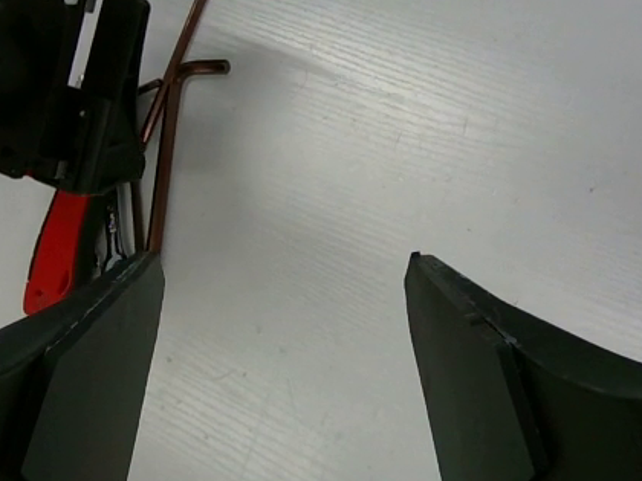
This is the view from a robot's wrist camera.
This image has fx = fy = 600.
**Question:** At what distance from the camera does the hex keys near (171,124) appear?
**Answer:** approximately 381 mm

**Question:** Is the hex keys near (171,124) located on the left relative to the gripper in this image? Write 1 for yes and 0 for no.
**Answer:** 1

